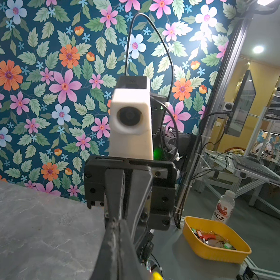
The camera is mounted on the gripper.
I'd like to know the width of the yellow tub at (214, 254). 26.1 cm
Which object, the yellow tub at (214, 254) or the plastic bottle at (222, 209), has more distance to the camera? The plastic bottle
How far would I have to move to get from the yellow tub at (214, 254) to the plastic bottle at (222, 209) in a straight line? 26.0 cm
